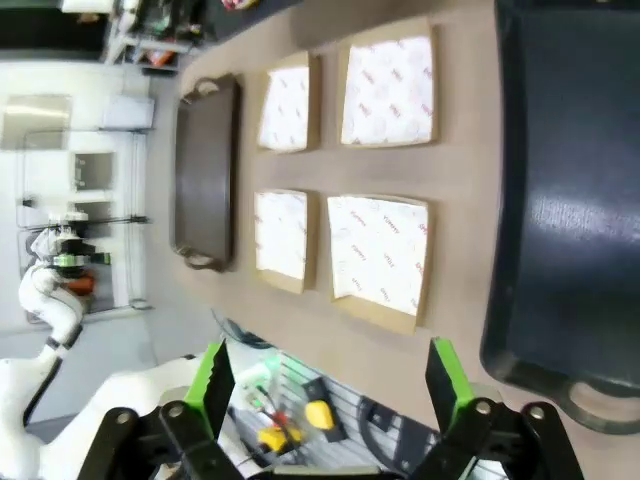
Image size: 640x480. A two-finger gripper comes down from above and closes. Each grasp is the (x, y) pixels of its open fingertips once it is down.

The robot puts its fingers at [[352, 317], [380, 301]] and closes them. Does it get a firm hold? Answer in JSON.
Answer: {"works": false, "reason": "slips"}

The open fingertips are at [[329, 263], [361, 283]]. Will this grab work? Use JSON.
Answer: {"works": true}

